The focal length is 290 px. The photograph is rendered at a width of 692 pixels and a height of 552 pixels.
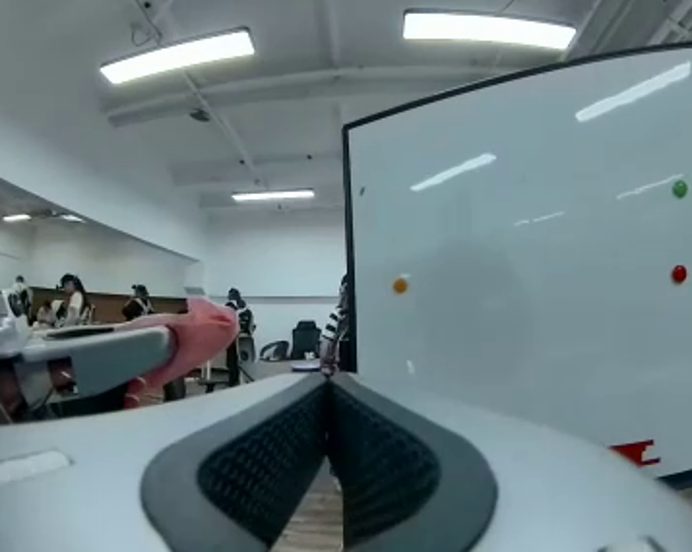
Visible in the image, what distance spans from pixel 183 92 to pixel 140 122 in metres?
0.910

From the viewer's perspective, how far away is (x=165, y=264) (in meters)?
4.972

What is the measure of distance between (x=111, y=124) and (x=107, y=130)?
0.090 metres

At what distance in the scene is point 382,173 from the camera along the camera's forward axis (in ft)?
2.259

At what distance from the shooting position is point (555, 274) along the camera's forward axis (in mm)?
510

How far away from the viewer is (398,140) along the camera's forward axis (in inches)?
26.48

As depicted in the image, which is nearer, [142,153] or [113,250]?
[142,153]

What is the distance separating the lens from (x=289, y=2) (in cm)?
175.4

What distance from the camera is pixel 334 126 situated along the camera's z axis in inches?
132.22

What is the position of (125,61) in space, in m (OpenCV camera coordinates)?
(-1.500, -1.403, 1.329)

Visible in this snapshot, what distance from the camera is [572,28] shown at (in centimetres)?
118.5

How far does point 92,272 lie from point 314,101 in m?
5.769

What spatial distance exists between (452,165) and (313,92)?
2631mm

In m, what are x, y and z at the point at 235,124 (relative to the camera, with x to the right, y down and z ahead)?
(-1.378, -1.855, 3.154)

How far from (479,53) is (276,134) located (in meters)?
2.602

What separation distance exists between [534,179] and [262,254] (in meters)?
4.923

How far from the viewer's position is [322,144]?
12.237 ft

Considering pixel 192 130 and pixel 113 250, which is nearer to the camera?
pixel 192 130

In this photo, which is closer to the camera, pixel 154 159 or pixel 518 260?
pixel 518 260

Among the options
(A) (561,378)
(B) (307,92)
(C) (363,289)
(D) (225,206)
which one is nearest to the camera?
(A) (561,378)

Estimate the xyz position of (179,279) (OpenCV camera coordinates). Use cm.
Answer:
(-308.9, 13.9, 497.8)

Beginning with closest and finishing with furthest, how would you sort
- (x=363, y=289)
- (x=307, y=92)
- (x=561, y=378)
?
(x=561, y=378)
(x=363, y=289)
(x=307, y=92)

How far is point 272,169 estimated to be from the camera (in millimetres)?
4245
